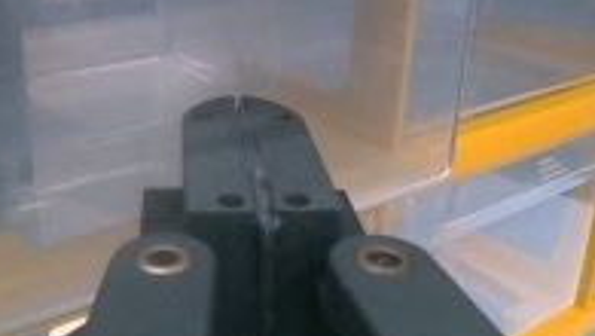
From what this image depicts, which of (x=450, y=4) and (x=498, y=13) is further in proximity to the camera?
(x=498, y=13)

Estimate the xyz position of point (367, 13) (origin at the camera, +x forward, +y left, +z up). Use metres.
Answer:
(0.156, -0.016, 0.036)

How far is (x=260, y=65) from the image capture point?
0.143 meters

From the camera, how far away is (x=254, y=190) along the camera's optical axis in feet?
0.302

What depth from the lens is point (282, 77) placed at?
0.149 metres

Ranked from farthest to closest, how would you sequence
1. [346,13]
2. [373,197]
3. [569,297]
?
[569,297] > [373,197] > [346,13]

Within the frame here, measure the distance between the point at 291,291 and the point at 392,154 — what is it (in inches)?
3.59

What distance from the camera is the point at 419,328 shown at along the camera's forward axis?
2.67 inches

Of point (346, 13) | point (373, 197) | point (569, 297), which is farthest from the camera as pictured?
point (569, 297)

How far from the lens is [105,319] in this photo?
0.063 meters

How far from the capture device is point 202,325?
0.064 meters

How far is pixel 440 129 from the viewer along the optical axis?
0.180 metres

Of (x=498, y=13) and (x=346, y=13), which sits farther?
(x=498, y=13)

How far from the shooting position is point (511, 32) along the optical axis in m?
0.196

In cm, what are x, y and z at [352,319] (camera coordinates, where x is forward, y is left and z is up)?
(7.1, -0.5, -1.5)

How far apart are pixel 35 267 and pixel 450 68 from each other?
11.4 centimetres

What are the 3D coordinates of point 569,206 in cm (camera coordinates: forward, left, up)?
(25.2, -9.2, -1.2)

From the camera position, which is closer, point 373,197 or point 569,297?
point 373,197

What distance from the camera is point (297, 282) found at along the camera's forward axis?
0.288ft

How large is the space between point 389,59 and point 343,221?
84 millimetres

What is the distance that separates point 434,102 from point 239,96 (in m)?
0.058
